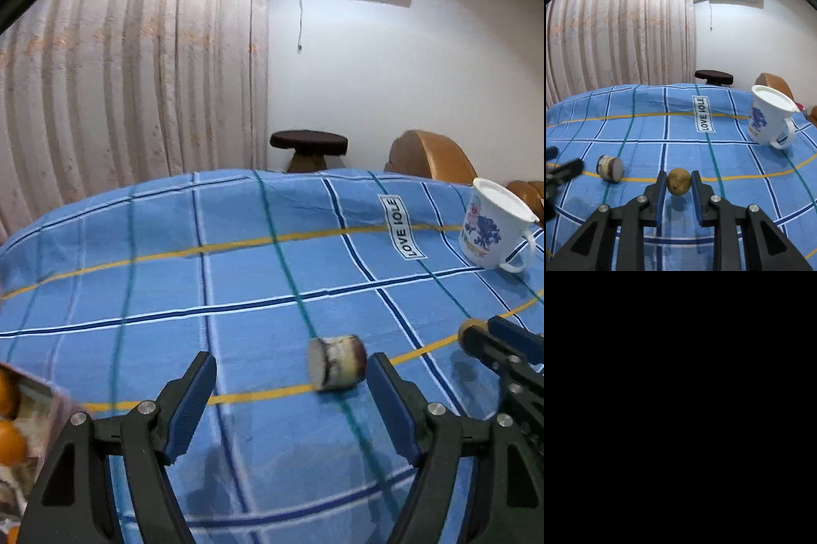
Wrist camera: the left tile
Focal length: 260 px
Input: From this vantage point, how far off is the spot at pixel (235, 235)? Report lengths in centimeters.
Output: About 26.7 cm.
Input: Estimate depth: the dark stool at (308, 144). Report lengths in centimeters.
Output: About 174.8 cm.
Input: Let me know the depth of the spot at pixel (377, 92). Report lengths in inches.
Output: About 68.2 in.
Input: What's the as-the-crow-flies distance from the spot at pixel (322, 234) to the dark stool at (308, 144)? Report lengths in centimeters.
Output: About 174.4 cm.
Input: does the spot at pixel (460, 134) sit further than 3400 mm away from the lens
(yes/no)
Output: No.
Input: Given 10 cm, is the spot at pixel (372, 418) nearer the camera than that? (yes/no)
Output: No.
